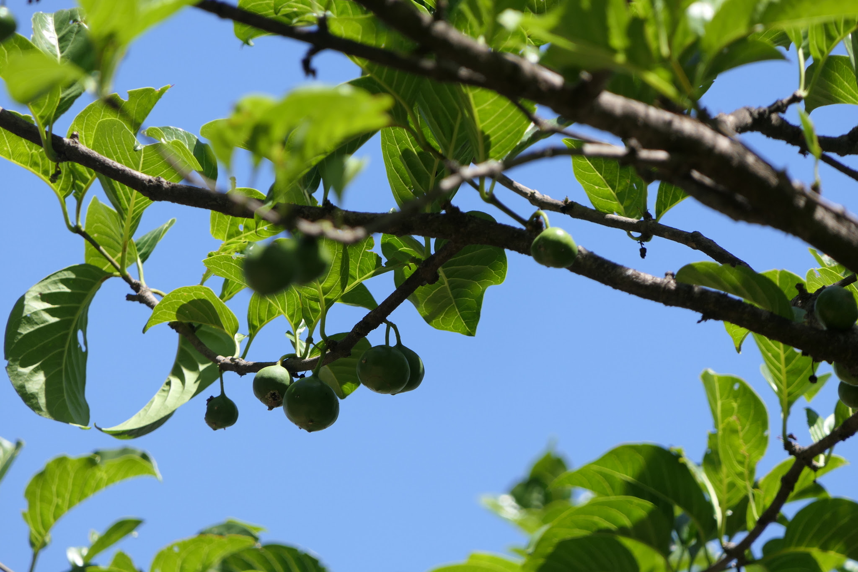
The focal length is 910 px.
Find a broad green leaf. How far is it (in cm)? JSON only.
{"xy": [646, 481], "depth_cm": 51.0}
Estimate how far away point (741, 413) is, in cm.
51.7
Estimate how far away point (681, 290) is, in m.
0.534
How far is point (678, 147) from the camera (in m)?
0.414
